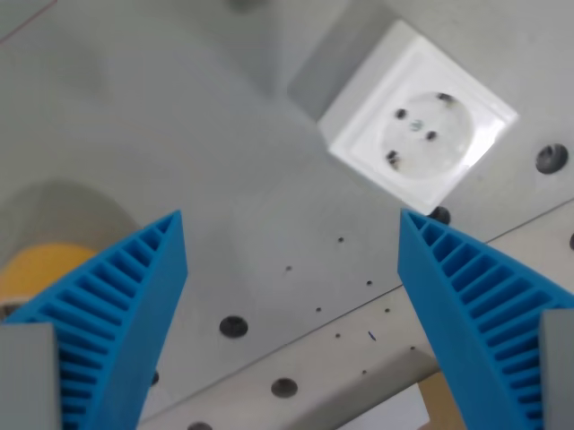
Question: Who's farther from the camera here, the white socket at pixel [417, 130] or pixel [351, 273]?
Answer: pixel [351, 273]

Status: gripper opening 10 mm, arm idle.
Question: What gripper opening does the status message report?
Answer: The gripper opening is reported as 10 mm.

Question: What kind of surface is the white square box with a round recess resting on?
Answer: A grey tabletop

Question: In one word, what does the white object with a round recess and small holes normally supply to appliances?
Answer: Electricity

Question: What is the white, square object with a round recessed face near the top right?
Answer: A power socket

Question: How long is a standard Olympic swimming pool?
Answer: A standard Olympic swimming pool is 50 metres long.

